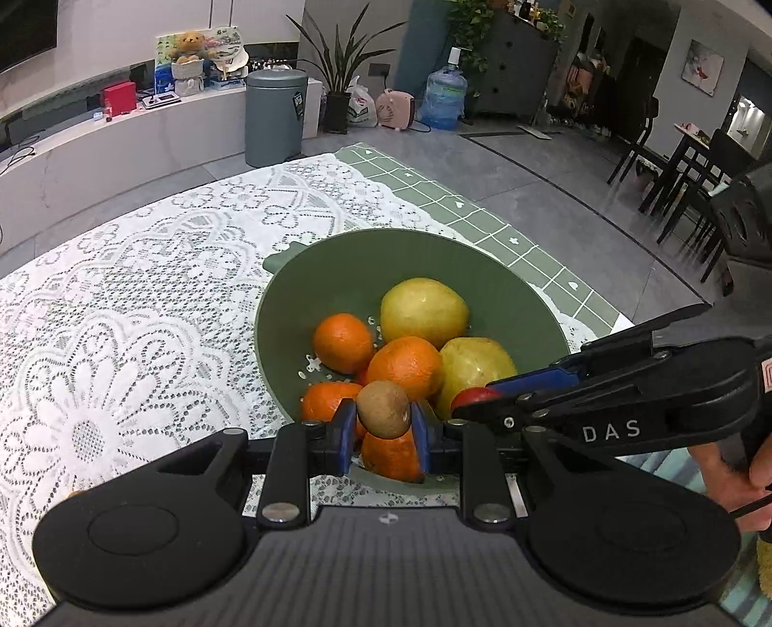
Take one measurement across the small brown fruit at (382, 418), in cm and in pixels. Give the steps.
Real size ≈ 2.6 cm
Edges: (381, 380), (384, 439)
Size in pixels = √((384 − 381)² + (439 − 380)²) = 59 px
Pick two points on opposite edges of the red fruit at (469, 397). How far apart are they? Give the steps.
Real size ≈ 2.4 cm
Edges: (451, 403), (493, 390)
Size in pixels = √((493 − 451)² + (403 − 390)²) = 44 px
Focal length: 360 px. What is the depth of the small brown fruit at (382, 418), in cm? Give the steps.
Depth = focal length × real size / size in pixels = 360 × 2.6 / 59 = 15.9 cm
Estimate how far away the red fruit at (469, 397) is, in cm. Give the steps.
Depth = focal length × real size / size in pixels = 360 × 2.4 / 44 = 19.6 cm
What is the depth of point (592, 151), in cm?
300.2
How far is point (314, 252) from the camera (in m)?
0.239
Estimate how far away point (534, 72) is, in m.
2.384
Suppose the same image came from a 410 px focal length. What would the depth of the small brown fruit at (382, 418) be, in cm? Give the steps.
Depth = focal length × real size / size in pixels = 410 × 2.6 / 59 = 18.1 cm
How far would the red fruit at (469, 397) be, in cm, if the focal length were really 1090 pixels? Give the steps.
Depth = focal length × real size / size in pixels = 1090 × 2.4 / 44 = 59.5 cm
